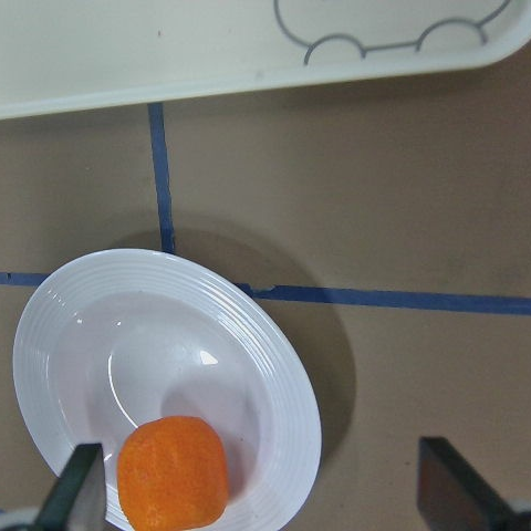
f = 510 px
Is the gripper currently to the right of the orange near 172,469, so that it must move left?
yes

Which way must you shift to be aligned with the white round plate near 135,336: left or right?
left

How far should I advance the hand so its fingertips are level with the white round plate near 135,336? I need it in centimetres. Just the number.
19.4

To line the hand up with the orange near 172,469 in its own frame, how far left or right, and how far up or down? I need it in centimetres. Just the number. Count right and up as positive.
-4.1, -8.2

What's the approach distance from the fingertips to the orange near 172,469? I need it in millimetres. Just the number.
143

